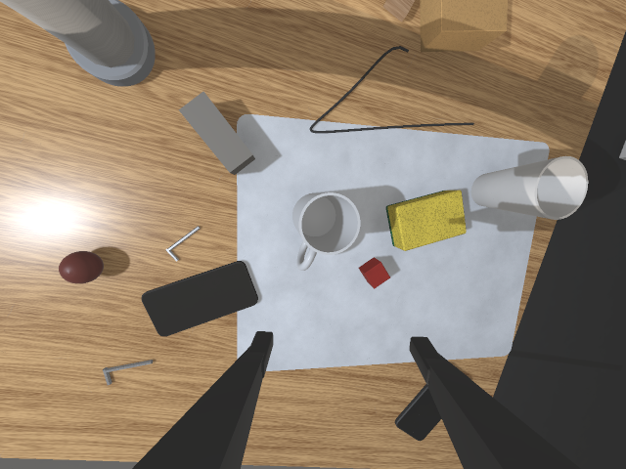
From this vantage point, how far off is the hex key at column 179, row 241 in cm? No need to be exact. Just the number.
35
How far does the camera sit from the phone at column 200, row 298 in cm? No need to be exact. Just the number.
36
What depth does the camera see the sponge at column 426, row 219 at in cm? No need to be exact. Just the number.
36
